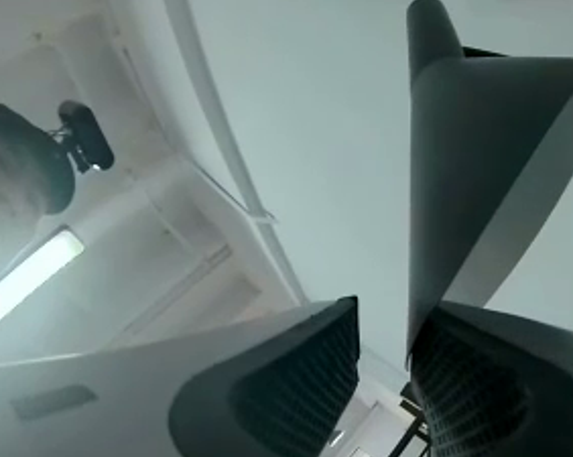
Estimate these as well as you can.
Q1. What is the depth value of the point at (x=192, y=297)? (Unit: inches) Reply in plain English.
A1. From the lens, the point at (x=192, y=297) is about 132.6in away.

Q2. Give me the range from the camera to the point at (x=277, y=189). (Unit: inches) Reply in plain English.
A2. Measured from the camera, the point at (x=277, y=189) is 44.0in away.

Q3. How far does the camera sit from the point at (x=553, y=25)? (Unit: inches) Reply in plain English.
A3. Looking through the camera, the point at (x=553, y=25) is about 6.8in away.

Q4. how far away is the point at (x=565, y=346) from the camera in this shot
(Unit: inches) Reply in plain English.
A4. From the lens, the point at (x=565, y=346) is about 2.2in away.

Q5. What's the z-distance of the point at (x=529, y=338) from the camera? (Unit: inches) Reply in plain English.
A5. Seen from the camera, the point at (x=529, y=338) lies at a depth of 2.5in.

Q6. From this vantage point, how far off is the point at (x=283, y=185)? (Unit: inches) Reply in plain English.
A6. In camera coordinates, the point at (x=283, y=185) has a depth of 40.8in.

Q7. How far back from the lens is the point at (x=200, y=19)? (Unit: inches) Reply in plain English.
A7. The depth of the point at (x=200, y=19) is 30.0in.

Q8. The point at (x=553, y=25) and the point at (x=277, y=189): distance? (Unit: inches) Reply in plain English.
A8. The estimated distance from the point at (x=277, y=189) to the point at (x=553, y=25) is 38.9in.

